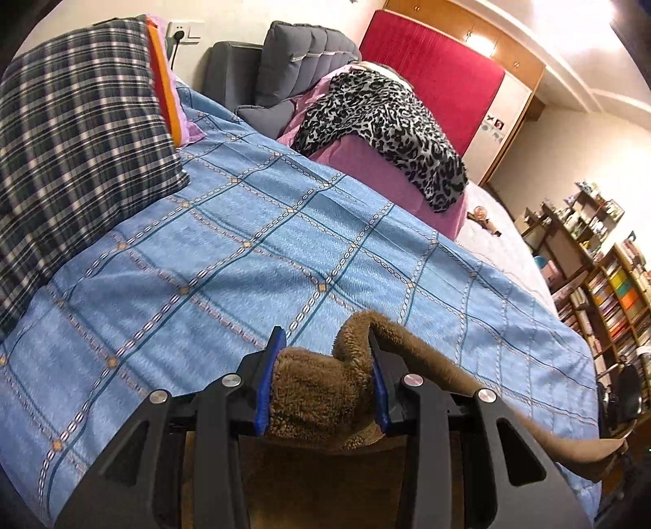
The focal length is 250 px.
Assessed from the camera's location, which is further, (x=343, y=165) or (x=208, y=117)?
(x=343, y=165)

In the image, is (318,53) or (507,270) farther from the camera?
(507,270)

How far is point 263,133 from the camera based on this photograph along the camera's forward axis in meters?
0.878

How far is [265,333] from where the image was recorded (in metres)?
0.283

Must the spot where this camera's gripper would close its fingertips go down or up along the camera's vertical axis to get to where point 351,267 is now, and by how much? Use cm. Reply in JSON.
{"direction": "up", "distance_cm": 3.7}

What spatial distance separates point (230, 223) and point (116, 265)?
191 millimetres

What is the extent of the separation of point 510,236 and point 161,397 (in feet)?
7.019

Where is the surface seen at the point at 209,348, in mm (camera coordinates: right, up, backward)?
(-123, -86, -244)

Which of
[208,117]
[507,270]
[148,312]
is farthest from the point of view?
[507,270]

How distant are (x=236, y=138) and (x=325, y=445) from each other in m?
0.616

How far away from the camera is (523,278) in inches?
44.65

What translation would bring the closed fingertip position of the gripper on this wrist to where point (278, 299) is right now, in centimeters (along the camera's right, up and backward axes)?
(-5.8, -0.4, -19.2)

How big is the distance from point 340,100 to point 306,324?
1.074 meters

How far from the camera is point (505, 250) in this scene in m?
1.303

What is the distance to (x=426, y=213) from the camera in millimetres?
881

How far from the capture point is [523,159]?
342.8 centimetres

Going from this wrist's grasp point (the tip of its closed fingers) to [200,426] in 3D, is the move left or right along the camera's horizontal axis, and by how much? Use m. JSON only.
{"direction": "left", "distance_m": 0.033}

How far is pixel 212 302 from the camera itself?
27.9 cm

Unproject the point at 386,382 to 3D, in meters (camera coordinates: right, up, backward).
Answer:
(0.021, -0.038, -0.077)

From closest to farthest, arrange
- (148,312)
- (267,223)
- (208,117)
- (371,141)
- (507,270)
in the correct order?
(148,312), (267,223), (208,117), (371,141), (507,270)

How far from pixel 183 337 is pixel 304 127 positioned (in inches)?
37.25

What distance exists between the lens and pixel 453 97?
2279mm

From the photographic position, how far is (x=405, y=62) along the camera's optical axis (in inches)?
86.27

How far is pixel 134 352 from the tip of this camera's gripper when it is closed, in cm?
21.7

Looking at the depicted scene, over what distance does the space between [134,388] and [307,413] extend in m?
0.214

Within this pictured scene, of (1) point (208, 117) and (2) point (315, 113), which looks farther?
(2) point (315, 113)

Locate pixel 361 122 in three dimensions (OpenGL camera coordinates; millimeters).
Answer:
(137, 525, -788)
